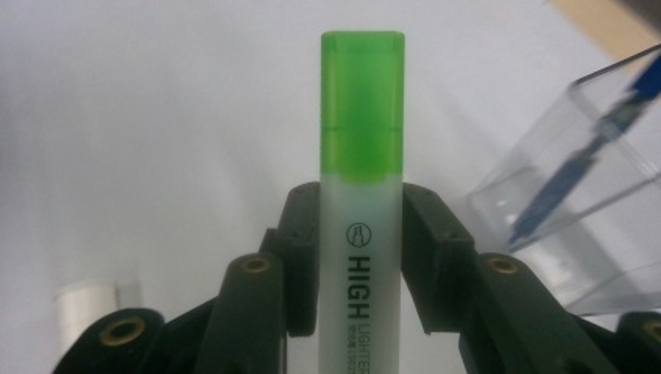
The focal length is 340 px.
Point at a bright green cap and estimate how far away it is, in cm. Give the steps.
Pixel: (360, 53)
Endpoints: (362, 31), (362, 181)
Span in the image = 181 − 31 = 150 px
Physical span ≈ 3.3 cm
Depth = focal length × physical span / span in the image = 340 × 3.3 / 150 = 7.5 cm
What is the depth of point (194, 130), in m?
0.234
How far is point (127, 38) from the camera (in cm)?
26.9
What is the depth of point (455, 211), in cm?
21.4
